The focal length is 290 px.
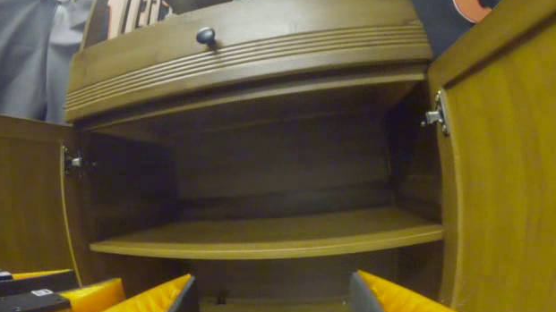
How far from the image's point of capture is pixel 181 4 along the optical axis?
0.811 metres

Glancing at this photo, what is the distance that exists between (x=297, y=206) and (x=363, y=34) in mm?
469

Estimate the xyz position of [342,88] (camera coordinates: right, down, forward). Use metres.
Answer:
(0.080, -0.095, 0.342)

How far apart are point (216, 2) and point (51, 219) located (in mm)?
864

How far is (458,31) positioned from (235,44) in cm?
72.9

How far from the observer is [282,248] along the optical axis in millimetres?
349

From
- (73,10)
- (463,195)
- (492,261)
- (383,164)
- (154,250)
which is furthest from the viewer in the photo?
(73,10)

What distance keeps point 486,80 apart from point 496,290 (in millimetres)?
210

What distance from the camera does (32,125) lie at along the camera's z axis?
0.304m

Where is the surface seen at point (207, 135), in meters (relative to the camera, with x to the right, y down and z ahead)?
(-0.180, -0.060, 0.715)

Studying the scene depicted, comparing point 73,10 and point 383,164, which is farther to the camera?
point 73,10

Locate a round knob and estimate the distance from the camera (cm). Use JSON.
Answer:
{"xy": [206, 36], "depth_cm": 33.2}

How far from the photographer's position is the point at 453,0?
66.6 centimetres

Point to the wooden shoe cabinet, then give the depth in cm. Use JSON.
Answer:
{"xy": [252, 55], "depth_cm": 33.3}

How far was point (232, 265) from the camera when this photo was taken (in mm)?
706

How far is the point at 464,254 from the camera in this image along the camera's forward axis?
0.248m

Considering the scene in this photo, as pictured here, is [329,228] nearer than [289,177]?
Yes

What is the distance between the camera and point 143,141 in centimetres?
59.6

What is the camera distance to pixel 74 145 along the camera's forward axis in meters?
0.388
